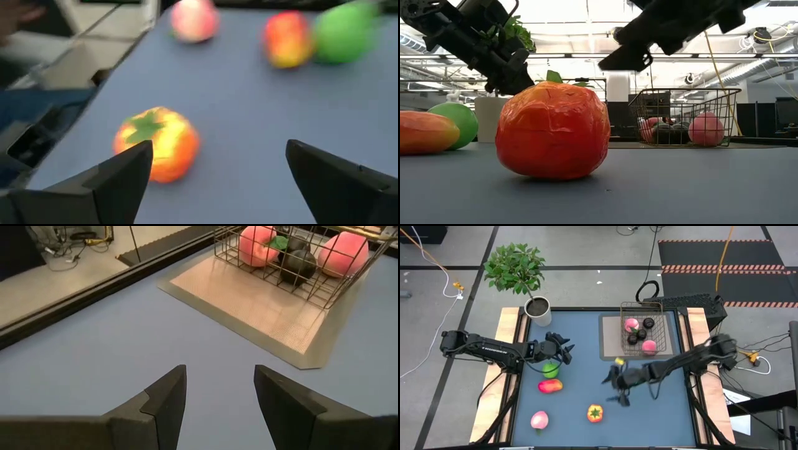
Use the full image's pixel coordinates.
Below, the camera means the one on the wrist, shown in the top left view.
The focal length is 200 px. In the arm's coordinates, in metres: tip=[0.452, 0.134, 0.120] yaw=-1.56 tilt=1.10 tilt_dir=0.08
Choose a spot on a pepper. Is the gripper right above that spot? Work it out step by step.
Pepper: at (158, 143)
Going straight down, the gripper lands at: (226, 214)
Error right in the image: about -0.056 m
Error up in the image: about 0.042 m
Image right, in the arm's axes = (cos(yaw), sin(yaw)) = (cos(-1.56), sin(-1.56)) = (0.011, -1.000)
Image up, in the arm's axes = (-sin(yaw), cos(yaw)) = (1.000, 0.011)
Move = error right * image right + error up * image up = -0.056 * (0.011, -1.000) + 0.042 * (1.000, 0.011) = (0.041, 0.056) m
New position = tip + move = (0.452, 0.134) + (0.041, 0.056) = (0.493, 0.190) m
Length of the move = sqrt(0.041^2 + 0.056^2) = 0.069 m
Lined up (within 0.02 m)? 0.069 >= 0.02, so no
